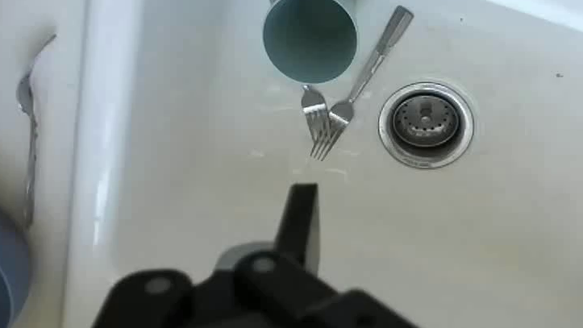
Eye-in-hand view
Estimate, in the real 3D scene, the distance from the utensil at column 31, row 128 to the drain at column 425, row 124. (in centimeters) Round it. 36 centimeters
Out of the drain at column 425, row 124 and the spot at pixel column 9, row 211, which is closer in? the drain at column 425, row 124
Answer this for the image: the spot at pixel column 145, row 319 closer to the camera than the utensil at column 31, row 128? yes
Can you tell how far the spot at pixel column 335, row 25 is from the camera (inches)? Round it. 19 inches
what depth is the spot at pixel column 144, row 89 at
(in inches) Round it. 21 inches
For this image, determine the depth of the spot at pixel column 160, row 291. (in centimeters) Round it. 11 centimeters
